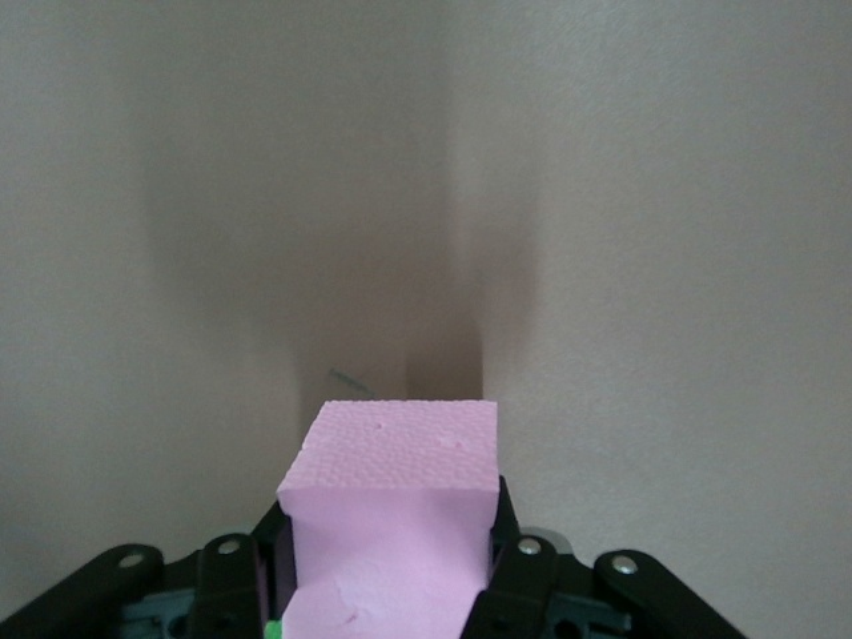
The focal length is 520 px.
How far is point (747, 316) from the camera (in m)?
0.185
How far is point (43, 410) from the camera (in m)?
0.218
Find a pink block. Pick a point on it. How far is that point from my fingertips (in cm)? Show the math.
Where the fingertips would meet: at (397, 520), depth ≈ 16.4 cm
Pink block: at (389, 491), depth ≈ 11.9 cm
Ahead = object depth - fingertip depth = 11.9 - 16.4 = -4.5 cm
Right of the fingertips ≈ 0.1 cm
Down from the fingertips ≈ -2.4 cm
Total distance = √(ahead² + right² + down²) = √((-4.5)² + 0.1² + (-2.4)²) = 5.1 cm
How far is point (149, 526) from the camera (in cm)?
22.4
